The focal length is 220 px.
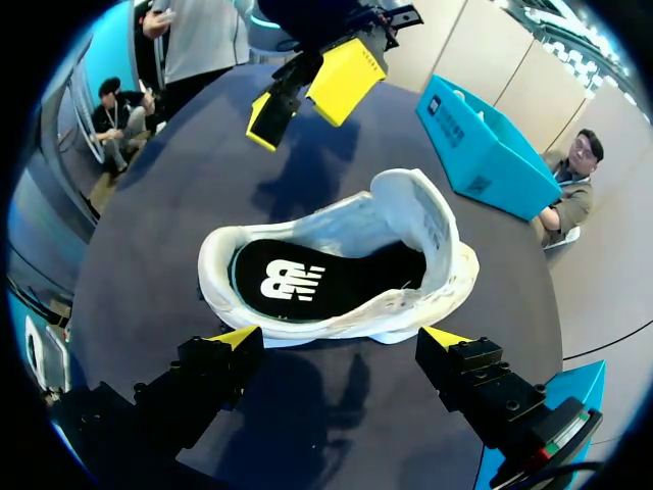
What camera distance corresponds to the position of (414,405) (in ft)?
0.609

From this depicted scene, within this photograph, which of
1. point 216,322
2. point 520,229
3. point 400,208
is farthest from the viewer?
point 520,229

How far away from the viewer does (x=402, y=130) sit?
43.2 centimetres

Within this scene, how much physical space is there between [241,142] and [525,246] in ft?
2.062

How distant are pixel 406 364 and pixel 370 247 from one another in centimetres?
14.0

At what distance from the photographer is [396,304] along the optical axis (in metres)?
0.128

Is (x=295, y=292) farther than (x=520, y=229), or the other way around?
(x=520, y=229)

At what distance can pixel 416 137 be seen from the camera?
0.432 m

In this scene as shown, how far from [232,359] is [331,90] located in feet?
0.418

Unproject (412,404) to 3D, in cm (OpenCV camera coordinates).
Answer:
(8.0, 17.2, 18.6)

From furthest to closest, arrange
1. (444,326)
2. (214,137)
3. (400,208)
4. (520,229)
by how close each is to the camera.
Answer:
(520,229) > (214,137) > (444,326) > (400,208)

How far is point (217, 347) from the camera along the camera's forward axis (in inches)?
2.65

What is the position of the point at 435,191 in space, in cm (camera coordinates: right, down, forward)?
(4.6, -2.9, 9.6)

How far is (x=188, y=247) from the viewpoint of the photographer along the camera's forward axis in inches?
8.36

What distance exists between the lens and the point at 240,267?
0.128m

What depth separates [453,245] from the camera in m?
0.089

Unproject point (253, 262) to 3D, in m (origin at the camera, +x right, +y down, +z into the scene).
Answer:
(-0.059, 0.008, 0.137)

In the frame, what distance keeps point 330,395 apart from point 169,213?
30.1 centimetres

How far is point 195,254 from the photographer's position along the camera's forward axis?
0.694ft

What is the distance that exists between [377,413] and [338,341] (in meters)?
0.093

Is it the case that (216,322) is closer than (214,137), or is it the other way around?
(216,322)

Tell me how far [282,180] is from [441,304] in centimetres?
25.6

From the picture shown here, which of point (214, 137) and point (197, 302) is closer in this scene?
point (197, 302)
